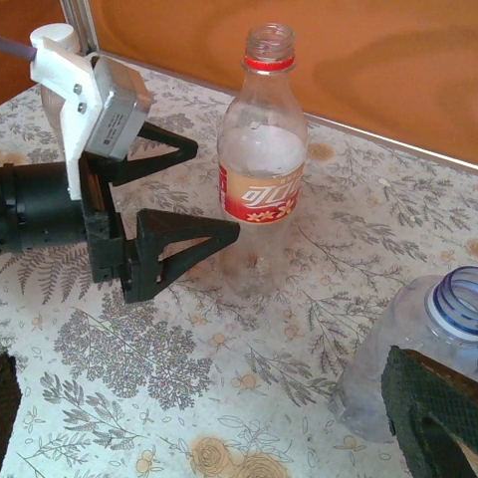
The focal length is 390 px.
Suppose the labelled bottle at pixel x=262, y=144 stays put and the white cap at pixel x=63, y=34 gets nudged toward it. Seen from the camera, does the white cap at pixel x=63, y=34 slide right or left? right
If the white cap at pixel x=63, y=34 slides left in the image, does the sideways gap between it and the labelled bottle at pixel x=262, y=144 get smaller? no
